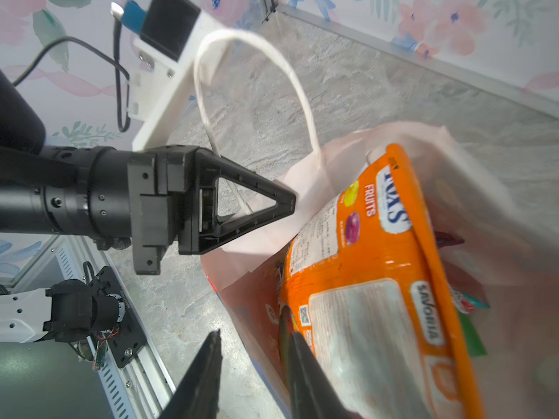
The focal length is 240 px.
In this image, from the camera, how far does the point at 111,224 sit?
0.452ft

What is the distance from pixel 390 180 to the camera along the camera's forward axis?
134mm

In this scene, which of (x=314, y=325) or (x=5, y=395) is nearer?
(x=314, y=325)

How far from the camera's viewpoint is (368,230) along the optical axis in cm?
13.1

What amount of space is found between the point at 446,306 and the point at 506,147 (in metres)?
0.43

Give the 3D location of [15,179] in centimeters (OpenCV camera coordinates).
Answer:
(-13.7, -1.5, 11.0)

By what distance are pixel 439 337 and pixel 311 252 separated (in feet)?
0.28

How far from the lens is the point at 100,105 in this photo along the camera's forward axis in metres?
0.50

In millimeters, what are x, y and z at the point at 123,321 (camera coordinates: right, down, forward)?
(-317, 212, 451)

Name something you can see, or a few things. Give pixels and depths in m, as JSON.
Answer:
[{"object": "orange packet", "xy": [374, 254], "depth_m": 0.123}]

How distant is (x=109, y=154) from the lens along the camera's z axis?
0.14 metres

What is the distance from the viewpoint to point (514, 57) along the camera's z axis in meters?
0.41

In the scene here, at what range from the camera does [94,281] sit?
489 mm

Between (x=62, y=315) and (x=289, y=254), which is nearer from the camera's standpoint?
(x=289, y=254)

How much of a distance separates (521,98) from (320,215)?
45.8 cm

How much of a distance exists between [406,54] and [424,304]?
0.55 m

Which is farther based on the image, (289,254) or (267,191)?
(289,254)

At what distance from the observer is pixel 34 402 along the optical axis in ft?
1.47
